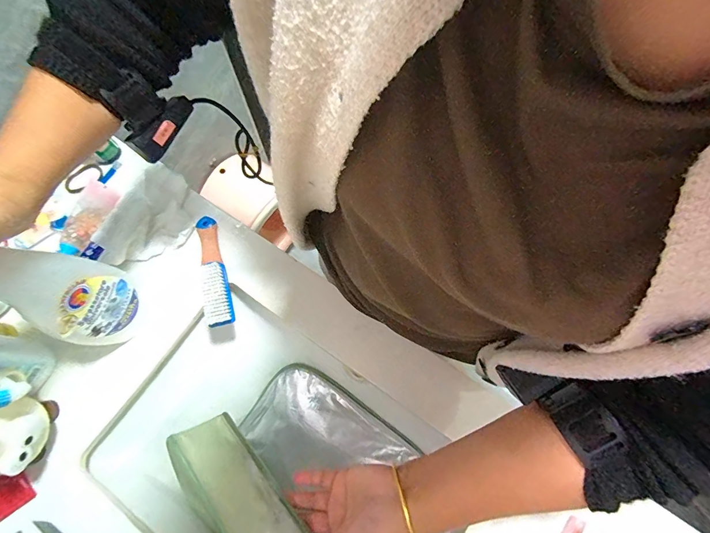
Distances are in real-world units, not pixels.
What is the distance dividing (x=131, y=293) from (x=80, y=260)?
0.296ft

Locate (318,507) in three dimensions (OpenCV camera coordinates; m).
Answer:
(-0.036, 0.239, 0.370)

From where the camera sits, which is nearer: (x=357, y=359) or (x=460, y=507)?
(x=460, y=507)

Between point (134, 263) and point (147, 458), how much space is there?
278mm

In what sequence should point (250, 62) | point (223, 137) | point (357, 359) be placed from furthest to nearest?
point (223, 137) > point (357, 359) > point (250, 62)

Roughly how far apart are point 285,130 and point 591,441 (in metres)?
0.283

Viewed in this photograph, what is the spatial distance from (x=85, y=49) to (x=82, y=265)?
0.211 meters

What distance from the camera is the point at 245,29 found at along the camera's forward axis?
0.208 metres

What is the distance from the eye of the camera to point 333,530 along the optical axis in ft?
1.160

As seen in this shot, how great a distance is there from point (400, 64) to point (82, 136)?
0.303m

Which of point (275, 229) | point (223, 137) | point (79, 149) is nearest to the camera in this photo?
point (79, 149)

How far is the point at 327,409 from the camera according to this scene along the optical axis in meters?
0.551

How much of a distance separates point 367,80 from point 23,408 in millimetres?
510

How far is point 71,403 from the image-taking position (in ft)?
1.600

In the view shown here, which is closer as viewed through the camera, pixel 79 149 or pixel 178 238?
pixel 79 149

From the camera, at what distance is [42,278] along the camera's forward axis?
1.163 ft

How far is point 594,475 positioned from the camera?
25.2 centimetres

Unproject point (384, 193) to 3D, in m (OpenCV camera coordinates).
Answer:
(0.015, -0.038, 0.194)

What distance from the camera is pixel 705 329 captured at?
146 millimetres

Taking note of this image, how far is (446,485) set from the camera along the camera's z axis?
0.964 ft

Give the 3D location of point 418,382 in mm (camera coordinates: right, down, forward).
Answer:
(82, 151, 484)

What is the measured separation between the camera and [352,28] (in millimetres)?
158

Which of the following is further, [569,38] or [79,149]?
[79,149]
